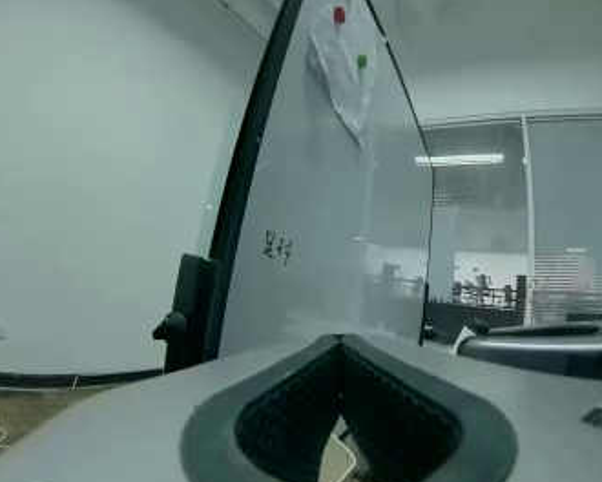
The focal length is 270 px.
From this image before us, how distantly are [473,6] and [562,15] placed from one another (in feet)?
2.714

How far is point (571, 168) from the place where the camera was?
4.195ft

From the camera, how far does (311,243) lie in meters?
0.347

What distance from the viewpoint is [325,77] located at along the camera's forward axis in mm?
326

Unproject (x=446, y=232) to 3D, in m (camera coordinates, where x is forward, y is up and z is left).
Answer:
(1.799, 0.039, -1.030)

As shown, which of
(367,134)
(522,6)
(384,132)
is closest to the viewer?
(367,134)

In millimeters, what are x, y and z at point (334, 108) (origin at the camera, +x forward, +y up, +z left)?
(360, 188, -45)

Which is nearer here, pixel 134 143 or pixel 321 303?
pixel 321 303

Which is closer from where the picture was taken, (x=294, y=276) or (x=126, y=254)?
(x=294, y=276)

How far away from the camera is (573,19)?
1138 mm

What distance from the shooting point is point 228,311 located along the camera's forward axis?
0.242 metres

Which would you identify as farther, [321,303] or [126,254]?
[126,254]

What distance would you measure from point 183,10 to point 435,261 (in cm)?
288.9

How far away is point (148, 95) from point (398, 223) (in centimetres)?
206.2

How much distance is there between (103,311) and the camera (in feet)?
5.885

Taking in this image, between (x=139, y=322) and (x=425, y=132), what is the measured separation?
2.687m

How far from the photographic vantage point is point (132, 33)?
1.573m

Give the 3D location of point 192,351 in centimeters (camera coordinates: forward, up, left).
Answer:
(20.4, -8.5, 8.3)

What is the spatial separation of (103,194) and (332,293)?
194.5 cm

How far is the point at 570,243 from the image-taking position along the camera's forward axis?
4.205ft

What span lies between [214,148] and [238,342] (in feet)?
7.696

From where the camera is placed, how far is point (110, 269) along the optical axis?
1.813 meters

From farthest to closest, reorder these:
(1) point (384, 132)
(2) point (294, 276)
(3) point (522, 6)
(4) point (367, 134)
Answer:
1. (3) point (522, 6)
2. (1) point (384, 132)
3. (4) point (367, 134)
4. (2) point (294, 276)
